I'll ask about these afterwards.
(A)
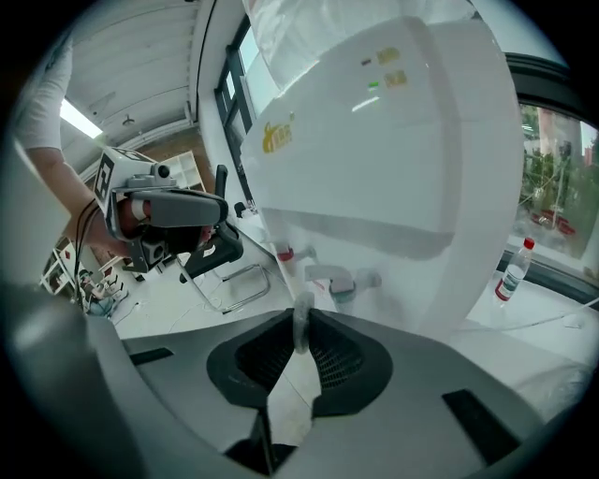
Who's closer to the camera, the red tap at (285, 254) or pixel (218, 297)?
the red tap at (285, 254)
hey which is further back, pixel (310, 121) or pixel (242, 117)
pixel (242, 117)
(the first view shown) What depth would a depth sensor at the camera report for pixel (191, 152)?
2181 mm
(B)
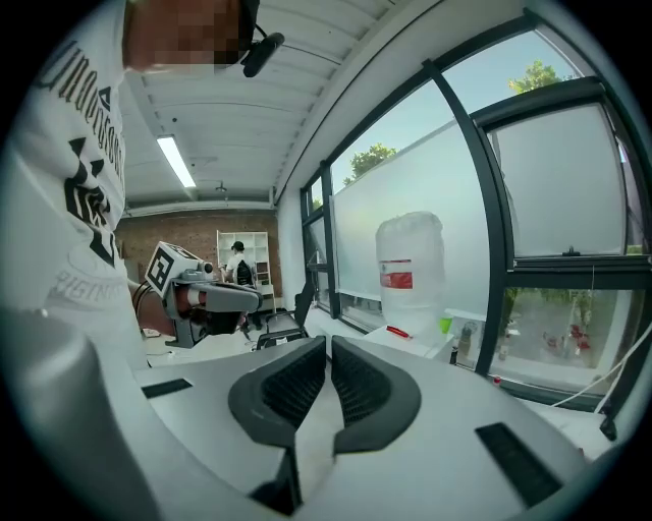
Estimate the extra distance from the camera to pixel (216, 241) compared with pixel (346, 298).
948 mm
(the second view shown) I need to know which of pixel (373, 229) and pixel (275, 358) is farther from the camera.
pixel (373, 229)
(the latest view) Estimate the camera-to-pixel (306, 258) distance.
2929 mm
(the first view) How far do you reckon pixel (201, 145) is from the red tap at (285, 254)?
3655 mm
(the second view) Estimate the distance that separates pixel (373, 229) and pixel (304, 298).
948 mm
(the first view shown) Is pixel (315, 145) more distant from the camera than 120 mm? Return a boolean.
false
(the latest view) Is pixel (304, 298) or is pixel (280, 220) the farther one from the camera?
pixel (280, 220)
